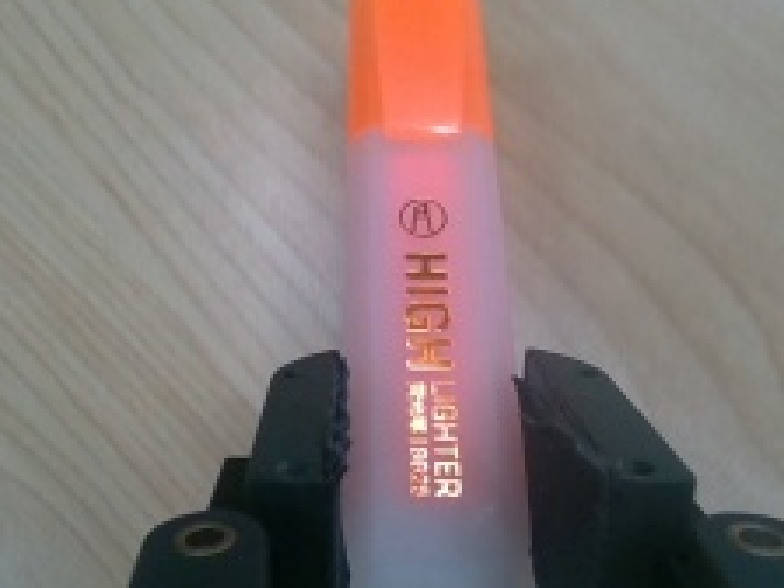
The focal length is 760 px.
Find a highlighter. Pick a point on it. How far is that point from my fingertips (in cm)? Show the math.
Where the fingertips would meet: at (426, 414), depth ≈ 11.2 cm
Highlighter: at (435, 484), depth ≈ 8.3 cm
Forward = object depth − fingertip depth = 8.3 − 11.2 = -2.9 cm
Right of the fingertips ≈ -0.1 cm
Down from the fingertips ≈ 0.6 cm
Straight-line distance = √(forward² + right² + down²) = √((-2.9)² + (-0.1)² + 0.6²) = 3.0 cm
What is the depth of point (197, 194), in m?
0.15
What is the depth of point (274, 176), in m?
0.15
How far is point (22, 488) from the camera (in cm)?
12.9
